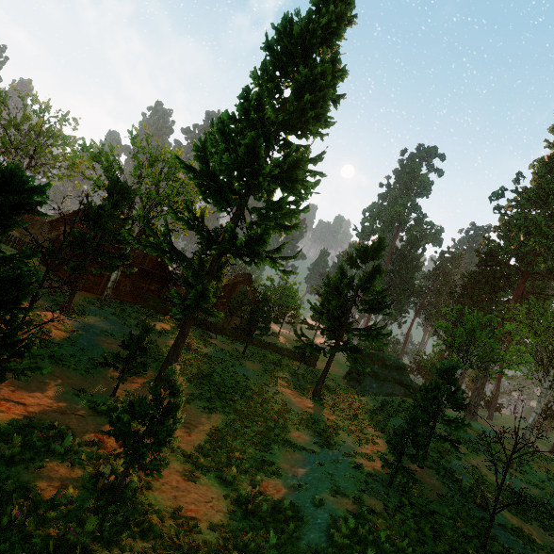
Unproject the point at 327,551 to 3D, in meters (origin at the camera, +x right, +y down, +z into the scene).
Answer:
(1.45, 7.83, 8.30)

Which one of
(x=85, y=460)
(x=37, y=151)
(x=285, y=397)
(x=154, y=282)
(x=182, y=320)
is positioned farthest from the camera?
(x=37, y=151)

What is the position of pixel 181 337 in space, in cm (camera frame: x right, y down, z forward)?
(-509, 329, 1611)

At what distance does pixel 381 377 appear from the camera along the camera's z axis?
3218cm

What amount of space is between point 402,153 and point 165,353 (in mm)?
77696

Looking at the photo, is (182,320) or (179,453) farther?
(182,320)

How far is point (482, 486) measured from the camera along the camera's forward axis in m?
16.3

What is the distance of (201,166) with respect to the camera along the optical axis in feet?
52.3

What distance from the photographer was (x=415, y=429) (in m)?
13.2

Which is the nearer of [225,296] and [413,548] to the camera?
[413,548]

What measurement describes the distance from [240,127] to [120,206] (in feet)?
29.2

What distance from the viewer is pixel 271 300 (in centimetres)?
2851

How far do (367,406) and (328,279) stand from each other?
11699 mm

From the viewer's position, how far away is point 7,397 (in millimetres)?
9854

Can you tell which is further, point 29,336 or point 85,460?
point 85,460

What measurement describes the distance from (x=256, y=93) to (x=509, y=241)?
4648 centimetres

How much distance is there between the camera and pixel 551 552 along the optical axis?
12.2 meters

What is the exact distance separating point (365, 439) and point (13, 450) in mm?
17856

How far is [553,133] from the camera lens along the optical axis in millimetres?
39594

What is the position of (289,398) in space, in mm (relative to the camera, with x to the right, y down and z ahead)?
(991, 9163, 22395)

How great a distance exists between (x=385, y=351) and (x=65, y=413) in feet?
213

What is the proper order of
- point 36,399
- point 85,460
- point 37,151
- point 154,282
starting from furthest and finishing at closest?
point 37,151 > point 154,282 > point 36,399 > point 85,460

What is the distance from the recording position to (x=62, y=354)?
14.3m
